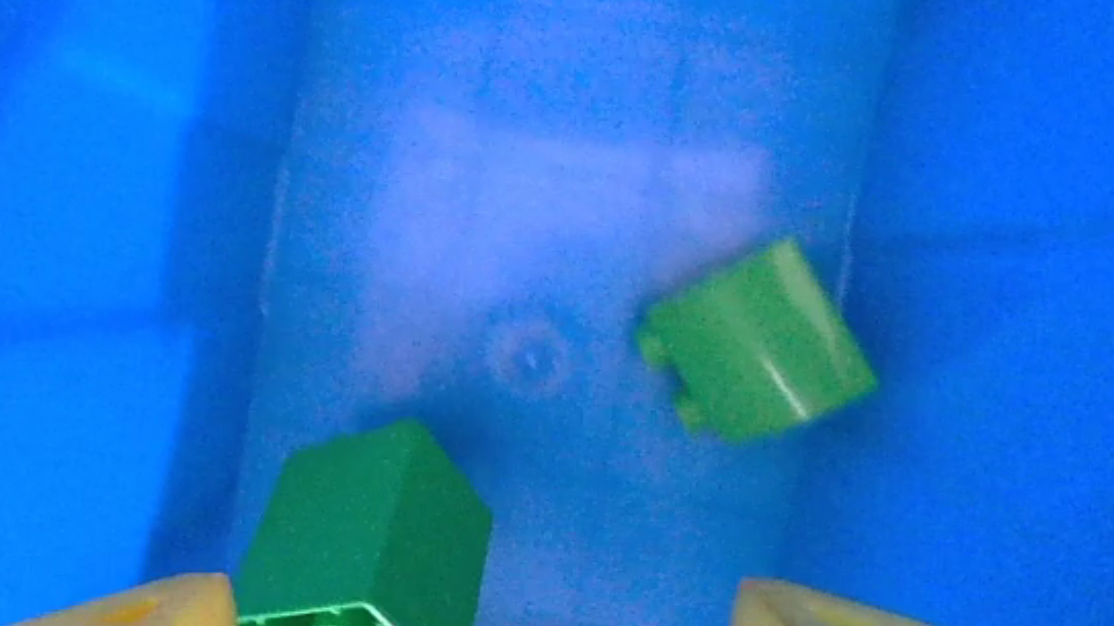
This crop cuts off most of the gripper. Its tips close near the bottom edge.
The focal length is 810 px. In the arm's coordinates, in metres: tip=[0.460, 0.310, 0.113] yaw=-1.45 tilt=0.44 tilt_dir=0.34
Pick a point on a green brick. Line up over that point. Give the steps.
Green brick: pixel (362, 567)
Where the gripper would land: (522, 462)
Offset right in the image ~ -0.024 m
Offset up in the image ~ -0.008 m
Image right, in the arm's axes = (cos(yaw), sin(yaw)) = (cos(-1.45), sin(-1.45)) = (0.121, -0.993)
Image up, in the arm's axes = (-sin(yaw), cos(yaw)) = (0.993, 0.121)
Move = offset right * image right + offset up * image up = -0.024 * (0.121, -0.993) + (-0.008) * (0.993, 0.121) = (-0.011, 0.023) m
Target = tip + move = (0.460, 0.310) + (-0.011, 0.023) = (0.449, 0.333) m
Length of the move = sqrt((-0.011)**2 + 0.023**2) = 0.025 m
Already lined up (within 0.02 m)? 0.025 >= 0.02, so no
